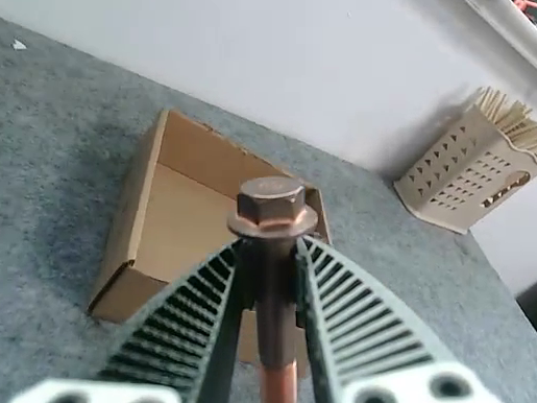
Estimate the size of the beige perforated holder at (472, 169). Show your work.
True size ≈ 15.6 cm
Edges: (425, 220), (507, 138)
Size in the image = sqrt((507 - 425)^2 + (220 - 138)^2) = 116 px
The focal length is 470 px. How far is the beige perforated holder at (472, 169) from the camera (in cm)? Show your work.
Distance from the camera = focal length * true size / size in the image = 470 * 15.6 / 116 = 63.2 cm
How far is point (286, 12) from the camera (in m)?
0.455
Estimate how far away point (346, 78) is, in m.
0.534
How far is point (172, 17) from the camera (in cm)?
42.8
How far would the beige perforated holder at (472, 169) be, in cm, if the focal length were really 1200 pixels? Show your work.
Distance from the camera = focal length * true size / size in the image = 1200 * 15.6 / 116 = 161.4 cm
